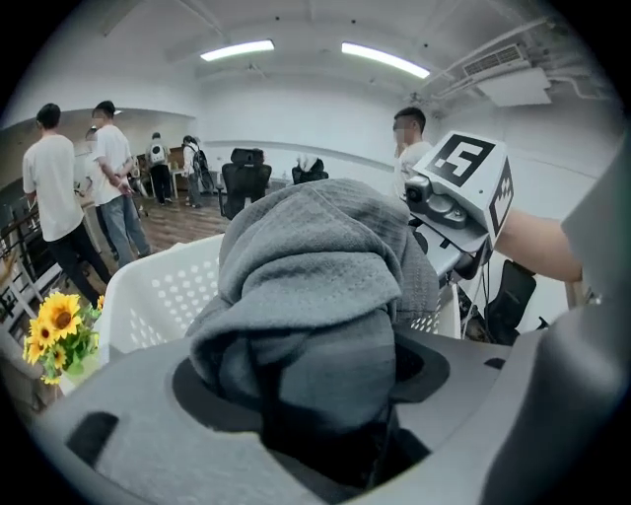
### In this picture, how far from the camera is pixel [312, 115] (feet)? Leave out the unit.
8.7

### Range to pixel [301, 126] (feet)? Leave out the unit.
9.2

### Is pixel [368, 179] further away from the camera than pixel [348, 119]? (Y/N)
Y

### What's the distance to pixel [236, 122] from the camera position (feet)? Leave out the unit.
9.0

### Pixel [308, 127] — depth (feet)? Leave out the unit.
9.2

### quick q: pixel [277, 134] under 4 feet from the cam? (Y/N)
N

